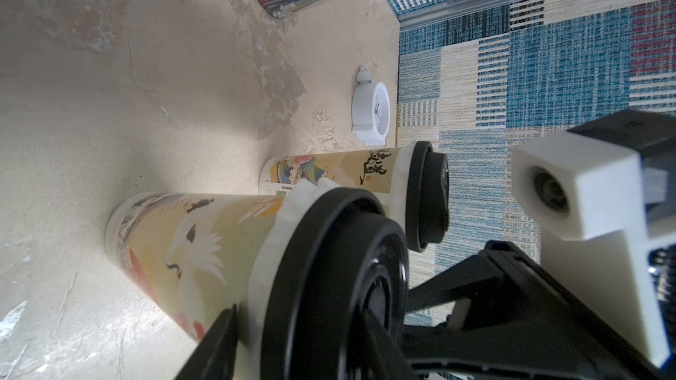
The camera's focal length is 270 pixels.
Query: Tell me how much farther the gripper must advance to line up with the white clock. Measure in inches. Leave out the unit.
Result: 15.9
Query: Camera distance of the black lid seen at x=426, y=215? Measure in inches. Leave out the unit.
Result: 8.4
Query: Does reaching the black lid seen at x=426, y=215 mean moving the hand left or right?
Result: right
Query: Right or left: which way to slide the gripper toward the white clock?
Result: right
